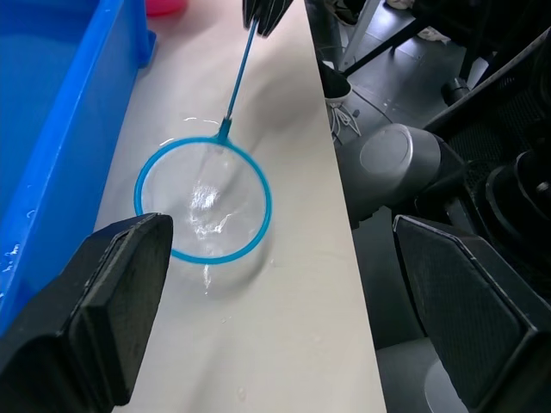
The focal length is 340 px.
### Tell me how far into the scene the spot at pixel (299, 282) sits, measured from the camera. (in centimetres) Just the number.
20.2

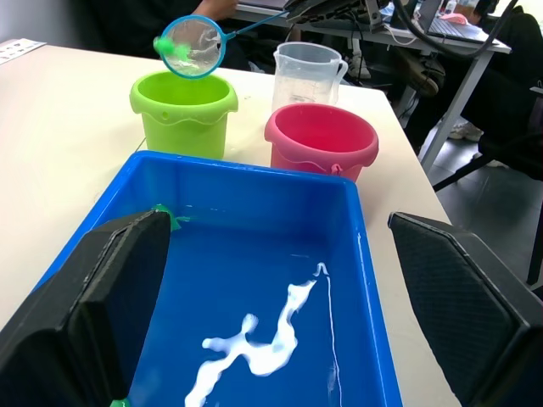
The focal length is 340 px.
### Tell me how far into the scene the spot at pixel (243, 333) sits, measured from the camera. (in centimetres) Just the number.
23.3

